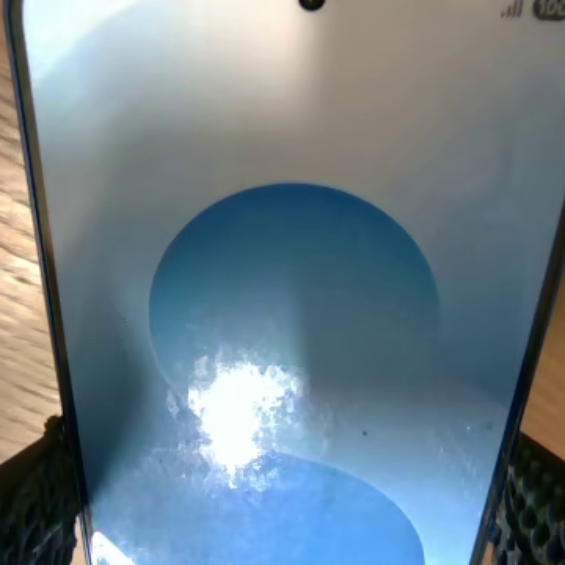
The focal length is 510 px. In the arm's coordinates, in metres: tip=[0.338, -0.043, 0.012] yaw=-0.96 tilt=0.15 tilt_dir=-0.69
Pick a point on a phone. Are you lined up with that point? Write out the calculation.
Phone: at (311, 157)
Going straight down, the gripper lands at: (284, 463)
Gap right in the image ~ 0.003 m
Gap up in the image ~ 0.057 m
Image right, in the arm's axes = (cos(yaw), sin(yaw)) = (cos(-0.96), sin(-0.96)) = (0.574, -0.819)
Image up, in the arm's axes = (-sin(yaw), cos(yaw)) = (0.819, 0.574)
Move = gap right * image right + gap up * image up = 0.003 * (0.574, -0.819) + 0.057 * (0.819, 0.574) = (0.048, 0.030) m
Target = tip + move = (0.338, -0.043) + (0.048, 0.030) = (0.386, -0.013) m
Distance to move = sqrt(0.048**2 + 0.030**2) = 0.057 m
Lined up (within 0.02 m)? 0.057 >= 0.02, so no
